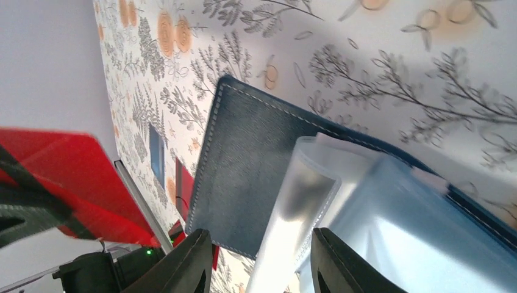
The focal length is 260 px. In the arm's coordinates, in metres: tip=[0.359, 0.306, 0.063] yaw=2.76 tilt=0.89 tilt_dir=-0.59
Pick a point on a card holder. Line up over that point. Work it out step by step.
Card holder: at (257, 124)
Where the gripper would land: (286, 231)
Gap right in the image ≈ -0.025 m
Gap up in the image ≈ 0.037 m
Image right, in the arm's axes = (cos(yaw), sin(yaw)) = (cos(2.76), sin(2.76)) = (-0.928, 0.372)
Image up, in the arm's axes = (-sin(yaw), cos(yaw)) = (-0.372, -0.928)
Move = gap right × image right + gap up × image up = -0.025 × (-0.928, 0.372) + 0.037 × (-0.372, -0.928) = (0.009, -0.044) m
Goal = tip + move = (0.359, 0.306) + (0.009, -0.044) = (0.368, 0.262) m
Distance to move = √(0.009² + (-0.044)²) = 0.045 m
Lined up to begin with (within 0.02 m)? 0.045 ≥ 0.02, so no
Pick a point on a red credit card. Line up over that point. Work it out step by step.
Red credit card: at (61, 157)
Where the gripper would land: (286, 231)
Gap right in the image ≈ -0.043 m
Gap up in the image ≈ 0.033 m
Image right, in the arm's axes = (cos(yaw), sin(yaw)) = (cos(2.76), sin(2.76)) = (-0.928, 0.372)
Image up, in the arm's axes = (-sin(yaw), cos(yaw)) = (-0.372, -0.928)
Move = gap right × image right + gap up × image up = -0.043 × (-0.928, 0.372) + 0.033 × (-0.372, -0.928) = (0.028, -0.047) m
Goal = tip + move = (0.359, 0.306) + (0.028, -0.047) = (0.387, 0.259) m
Distance to move = √(0.028² + (-0.047)²) = 0.055 m
Lined up to begin with (within 0.02 m)? 0.055 ≥ 0.02, so no
